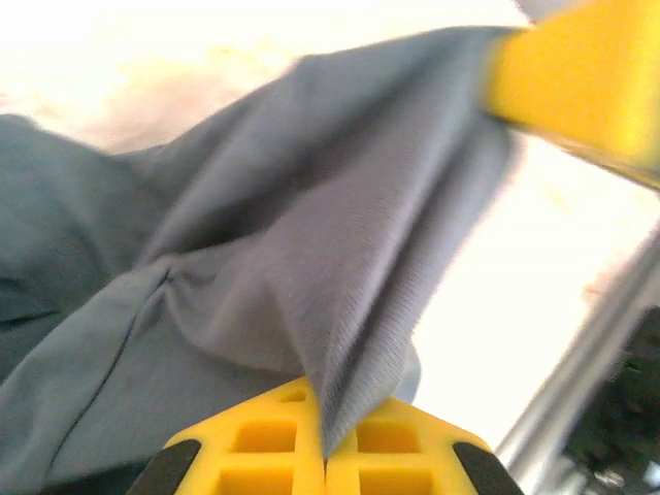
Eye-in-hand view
Can you tell if the spot at pixel (447, 22) is more than 110cm away from the camera? Reply YES or NO.
Answer:
NO
Identify whichever of the spot at pixel (551, 173) and the spot at pixel (232, 479) lies farther from the camera.
Answer:
the spot at pixel (551, 173)
Can you estimate how far the spot at pixel (459, 372) is from the spot at pixel (54, 103)?
Answer:
roughly 32.7cm
